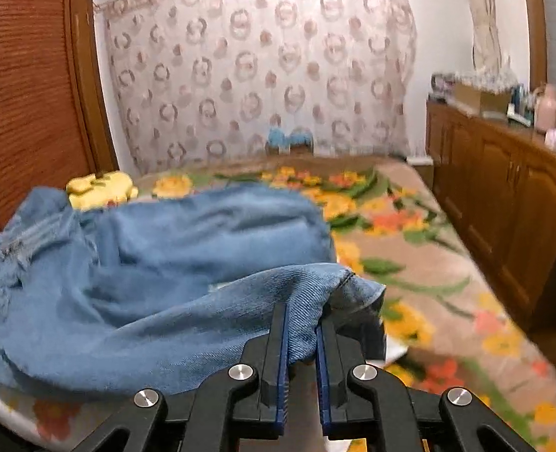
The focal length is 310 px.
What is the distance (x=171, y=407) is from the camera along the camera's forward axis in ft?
0.223

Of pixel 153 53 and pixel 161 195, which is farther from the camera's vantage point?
pixel 153 53

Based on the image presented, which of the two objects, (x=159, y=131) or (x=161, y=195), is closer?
(x=161, y=195)

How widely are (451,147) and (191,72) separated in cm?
178.6

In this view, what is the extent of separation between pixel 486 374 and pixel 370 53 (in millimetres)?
1983

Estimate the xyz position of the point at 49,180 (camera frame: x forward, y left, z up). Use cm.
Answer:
(104.2, 96.3, 19.5)

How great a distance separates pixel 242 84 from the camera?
6.518 ft

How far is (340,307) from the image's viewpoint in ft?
0.385

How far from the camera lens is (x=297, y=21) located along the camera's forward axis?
5.719ft

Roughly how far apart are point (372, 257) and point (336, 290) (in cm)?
71.7

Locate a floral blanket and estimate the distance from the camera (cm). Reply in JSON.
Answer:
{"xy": [429, 284], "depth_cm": 65.8}

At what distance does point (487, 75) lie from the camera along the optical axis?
4.544 feet

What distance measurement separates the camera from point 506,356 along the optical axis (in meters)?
0.420

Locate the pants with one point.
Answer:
(144, 284)

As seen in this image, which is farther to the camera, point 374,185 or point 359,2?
point 359,2

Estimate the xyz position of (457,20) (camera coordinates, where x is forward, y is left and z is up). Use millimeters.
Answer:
(1550, -1205, 1456)

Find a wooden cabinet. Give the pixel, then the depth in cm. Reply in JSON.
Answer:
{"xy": [503, 184], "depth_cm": 112.3}

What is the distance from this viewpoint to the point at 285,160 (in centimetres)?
162.3

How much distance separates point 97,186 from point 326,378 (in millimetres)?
1398

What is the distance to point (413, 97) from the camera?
6.202ft
